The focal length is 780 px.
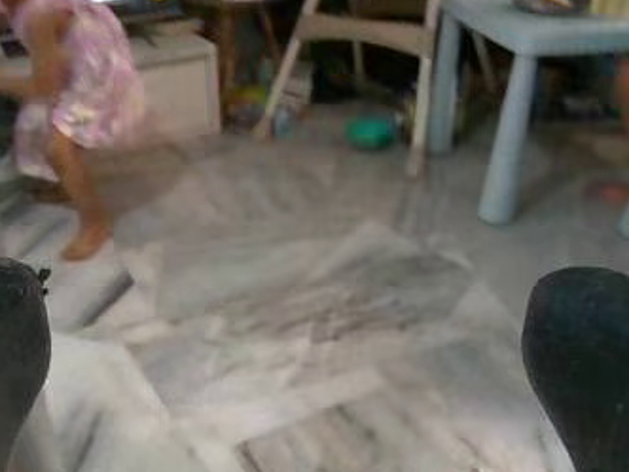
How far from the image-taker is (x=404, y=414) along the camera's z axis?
132.4 cm

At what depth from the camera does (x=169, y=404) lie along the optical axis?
51.98 inches

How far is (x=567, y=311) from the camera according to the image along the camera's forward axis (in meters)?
0.096

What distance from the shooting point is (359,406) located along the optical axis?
4.377ft

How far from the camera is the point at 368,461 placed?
1.224 m
